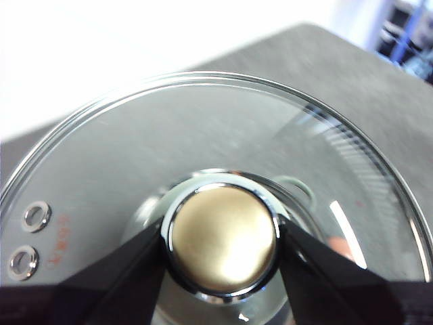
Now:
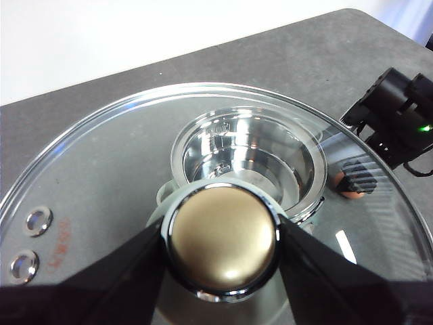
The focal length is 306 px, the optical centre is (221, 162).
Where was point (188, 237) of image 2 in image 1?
moved
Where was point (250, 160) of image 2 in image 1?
hidden
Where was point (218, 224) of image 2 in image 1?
moved
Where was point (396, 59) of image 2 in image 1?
[361, 78]
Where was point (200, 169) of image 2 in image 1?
hidden
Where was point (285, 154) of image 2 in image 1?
hidden
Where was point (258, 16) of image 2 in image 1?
[210, 41]
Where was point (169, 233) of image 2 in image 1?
moved
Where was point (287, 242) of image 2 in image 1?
on the gripper
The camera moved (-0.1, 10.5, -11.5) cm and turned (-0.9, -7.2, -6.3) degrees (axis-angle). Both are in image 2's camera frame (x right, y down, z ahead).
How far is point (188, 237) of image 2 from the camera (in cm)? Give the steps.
Same point in image 1: it moved, so can't triangulate
Estimated depth ≈ 10.5 cm
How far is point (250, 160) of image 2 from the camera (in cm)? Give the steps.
Same point in image 1: hidden, so can't triangulate
Estimated depth ≈ 52.0 cm
